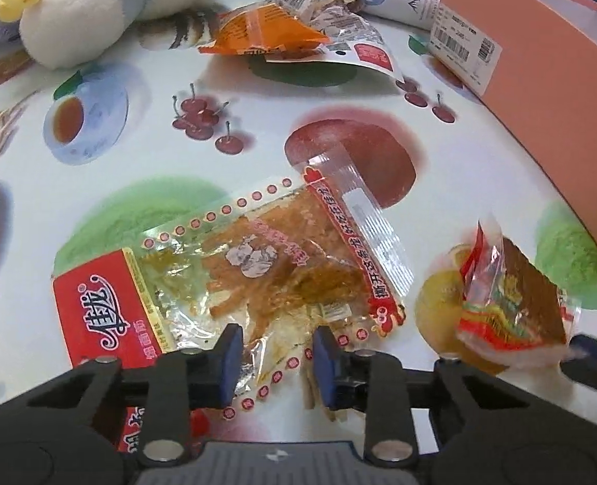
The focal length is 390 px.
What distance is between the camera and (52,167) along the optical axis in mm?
216

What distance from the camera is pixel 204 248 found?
184 millimetres

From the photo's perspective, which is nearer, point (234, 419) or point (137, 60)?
point (234, 419)

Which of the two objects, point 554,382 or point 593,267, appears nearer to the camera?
point 554,382

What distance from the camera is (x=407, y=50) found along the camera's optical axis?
0.351 m

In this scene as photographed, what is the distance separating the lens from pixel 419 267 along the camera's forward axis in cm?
20.7

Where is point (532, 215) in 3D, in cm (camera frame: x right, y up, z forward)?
(17.1, 2.0, 24.5)

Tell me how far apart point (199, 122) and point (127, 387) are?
204mm

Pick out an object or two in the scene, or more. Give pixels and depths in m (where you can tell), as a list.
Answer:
- plush toy (98,2): 0.227 m
- fruit-print tablecloth (83,179): 0.214 m
- clear strip-snack packet (249,272)
- orange packet (264,31): 0.264 m

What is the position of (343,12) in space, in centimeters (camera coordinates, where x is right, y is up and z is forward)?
(4.3, 20.8, 30.6)

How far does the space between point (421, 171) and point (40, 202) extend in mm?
248

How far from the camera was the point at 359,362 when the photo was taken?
108mm

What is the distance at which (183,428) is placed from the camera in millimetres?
66

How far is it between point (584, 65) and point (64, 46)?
39.5 cm

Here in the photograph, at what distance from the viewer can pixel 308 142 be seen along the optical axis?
25.2 cm

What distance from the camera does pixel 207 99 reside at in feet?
0.879

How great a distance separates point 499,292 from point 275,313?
11.0 centimetres
